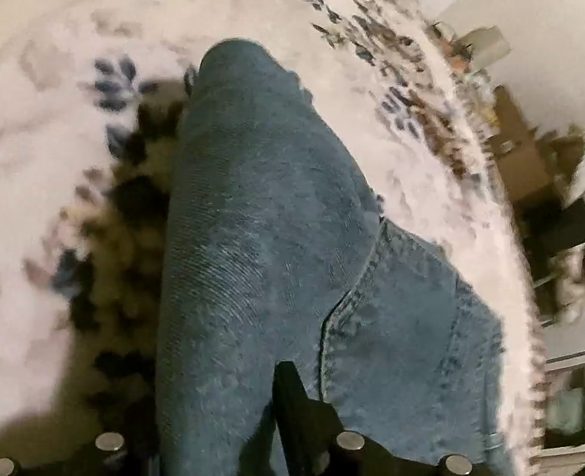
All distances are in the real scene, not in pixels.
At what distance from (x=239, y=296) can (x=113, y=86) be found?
11.5 centimetres

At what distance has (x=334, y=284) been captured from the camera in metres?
0.151

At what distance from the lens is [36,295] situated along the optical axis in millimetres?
94

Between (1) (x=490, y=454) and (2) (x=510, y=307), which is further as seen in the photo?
(2) (x=510, y=307)

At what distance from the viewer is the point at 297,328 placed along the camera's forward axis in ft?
0.433

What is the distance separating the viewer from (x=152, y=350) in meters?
0.115

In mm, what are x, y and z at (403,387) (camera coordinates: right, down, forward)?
(63, 78, 182)

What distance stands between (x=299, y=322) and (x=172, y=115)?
109 millimetres

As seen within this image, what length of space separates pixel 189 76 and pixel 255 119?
0.076 m

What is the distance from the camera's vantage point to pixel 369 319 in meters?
0.166

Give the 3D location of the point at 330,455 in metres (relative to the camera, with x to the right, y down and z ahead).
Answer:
(0.011, 0.049, 0.073)

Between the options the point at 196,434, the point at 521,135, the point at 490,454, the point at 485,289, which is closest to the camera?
the point at 196,434

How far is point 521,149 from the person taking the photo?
4.458ft

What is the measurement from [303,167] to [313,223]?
0.021 metres

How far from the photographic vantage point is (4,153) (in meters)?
0.099

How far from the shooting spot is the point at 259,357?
0.325 ft

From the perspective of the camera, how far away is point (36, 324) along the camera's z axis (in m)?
0.090

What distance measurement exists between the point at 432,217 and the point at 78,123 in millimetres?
289

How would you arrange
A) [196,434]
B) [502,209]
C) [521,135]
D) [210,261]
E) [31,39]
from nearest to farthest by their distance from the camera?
[196,434] → [210,261] → [31,39] → [502,209] → [521,135]

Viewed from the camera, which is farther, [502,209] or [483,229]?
[502,209]

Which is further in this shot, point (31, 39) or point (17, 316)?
point (31, 39)

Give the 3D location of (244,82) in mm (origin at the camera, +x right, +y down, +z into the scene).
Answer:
(-17, -62, 135)

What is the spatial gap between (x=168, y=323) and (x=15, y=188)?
74 mm
